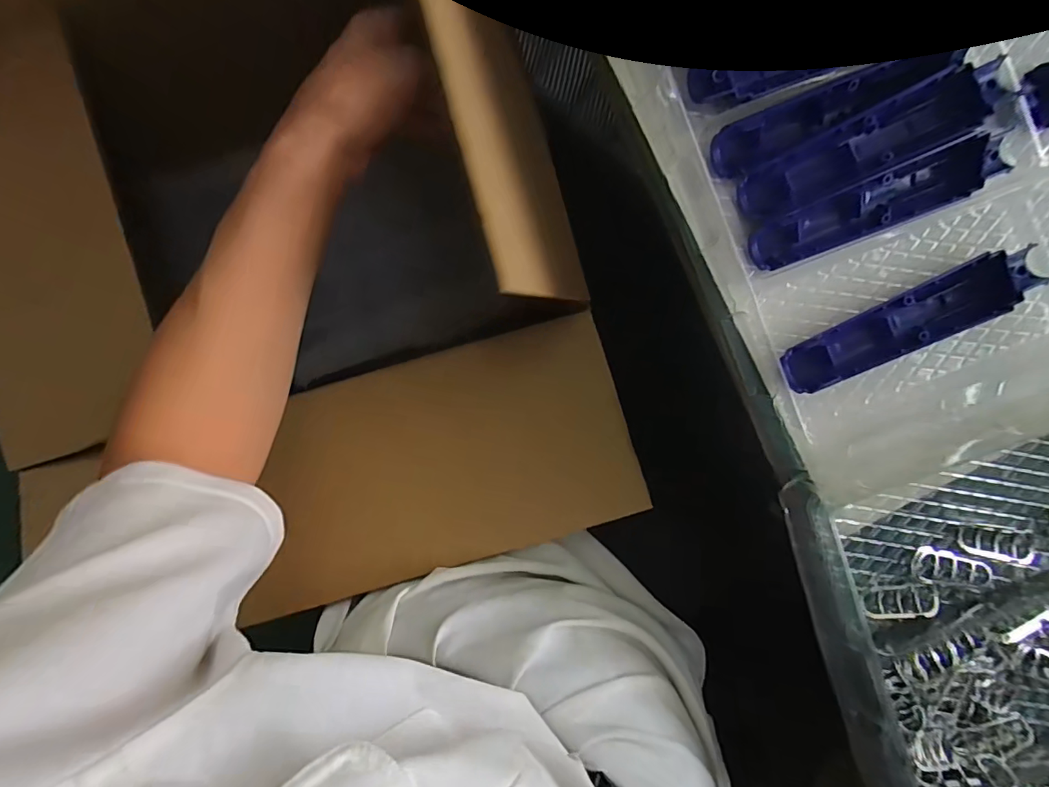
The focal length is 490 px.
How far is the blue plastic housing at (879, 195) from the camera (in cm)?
30.7
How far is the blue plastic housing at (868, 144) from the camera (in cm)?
30.4
